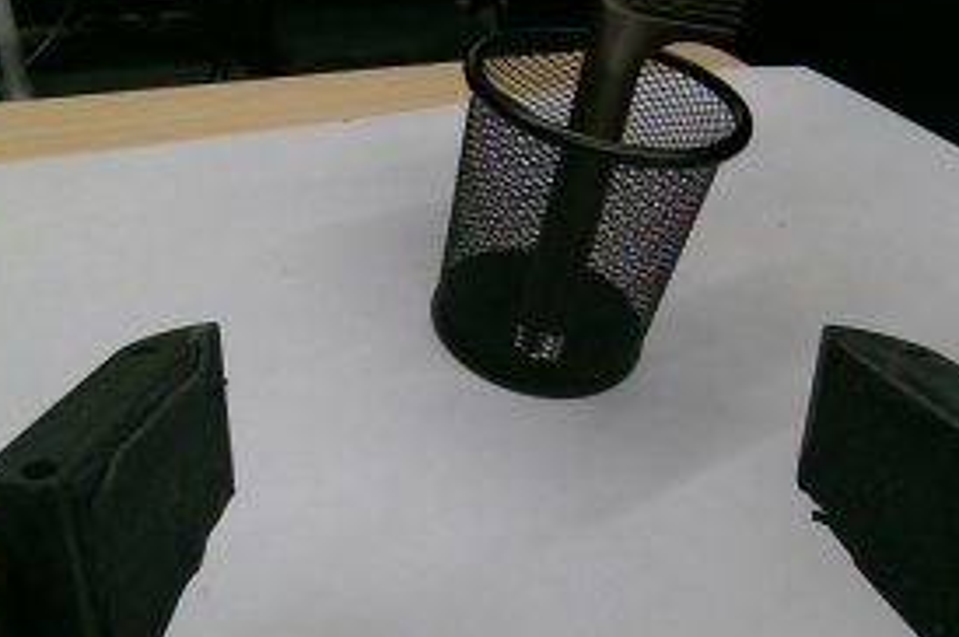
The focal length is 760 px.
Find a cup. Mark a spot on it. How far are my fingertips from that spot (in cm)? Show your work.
Where the fingertips would meet: pixel (537, 381), depth ≈ 11.2 cm
Cup: pixel (593, 211), depth ≈ 22.0 cm
Forward = object depth - fingertip depth = 22.0 - 11.2 = 10.8 cm
Right of the fingertips ≈ 2.6 cm
Down from the fingertips ≈ -4.7 cm
Distance = √(forward² + right² + down²) = √(10.8² + 2.6² + (-4.7)²) = 12.1 cm
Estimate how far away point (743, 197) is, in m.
0.410
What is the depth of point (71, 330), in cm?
25.6
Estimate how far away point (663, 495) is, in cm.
24.7
